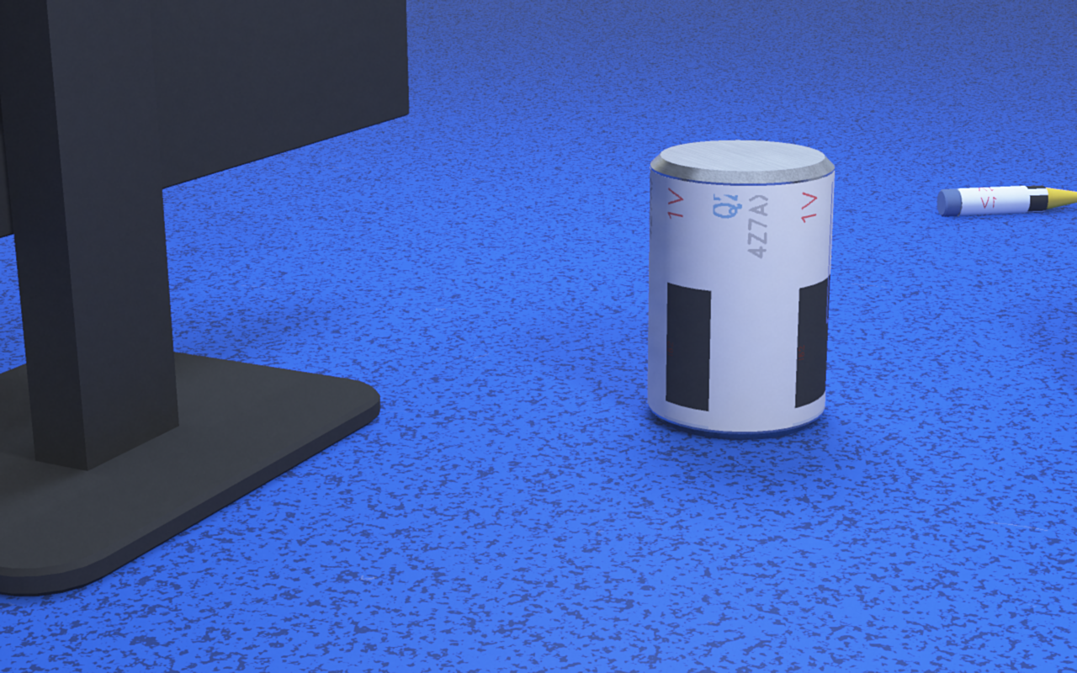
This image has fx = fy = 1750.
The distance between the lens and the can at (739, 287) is 68.5 centimeters.
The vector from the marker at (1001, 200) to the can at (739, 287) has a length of 45.5 centimeters.
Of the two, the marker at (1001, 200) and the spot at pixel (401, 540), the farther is the marker at (1001, 200).
